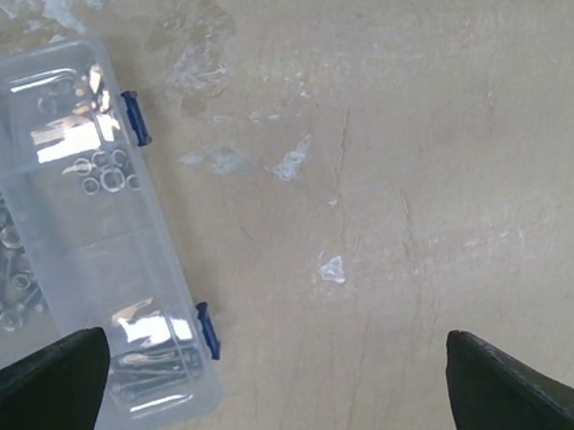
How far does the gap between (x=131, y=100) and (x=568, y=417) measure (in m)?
0.241

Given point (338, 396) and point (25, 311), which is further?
point (338, 396)

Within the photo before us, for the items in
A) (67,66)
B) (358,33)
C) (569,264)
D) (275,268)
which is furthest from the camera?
(569,264)

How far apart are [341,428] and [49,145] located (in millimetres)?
249

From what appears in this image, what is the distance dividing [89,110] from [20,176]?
0.054 metres

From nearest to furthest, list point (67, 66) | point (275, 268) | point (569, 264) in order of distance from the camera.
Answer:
point (67, 66) → point (275, 268) → point (569, 264)

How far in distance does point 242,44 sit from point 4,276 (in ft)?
0.598

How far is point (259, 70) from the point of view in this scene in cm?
31.6

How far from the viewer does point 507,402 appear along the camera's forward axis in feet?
0.330

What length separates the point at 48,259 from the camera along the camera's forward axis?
0.317 meters

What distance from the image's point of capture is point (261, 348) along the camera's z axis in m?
0.352

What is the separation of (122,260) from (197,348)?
6.7 cm

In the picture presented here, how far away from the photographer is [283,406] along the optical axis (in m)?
0.362

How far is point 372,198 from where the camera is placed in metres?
0.340

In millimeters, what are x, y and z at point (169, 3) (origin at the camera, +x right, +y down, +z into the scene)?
(-61, -110, 304)

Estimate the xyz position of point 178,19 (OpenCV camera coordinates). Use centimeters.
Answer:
(-5.6, -10.2, 30.6)

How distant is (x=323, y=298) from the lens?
0.349 m

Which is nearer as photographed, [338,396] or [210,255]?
[210,255]

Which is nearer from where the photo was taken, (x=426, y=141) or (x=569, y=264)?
(x=426, y=141)

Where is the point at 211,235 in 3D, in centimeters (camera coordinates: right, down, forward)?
(-4.3, 1.2, 33.2)

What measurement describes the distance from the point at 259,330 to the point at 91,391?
0.713ft

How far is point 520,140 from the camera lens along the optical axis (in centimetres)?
34.3

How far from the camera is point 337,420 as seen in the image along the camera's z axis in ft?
1.211
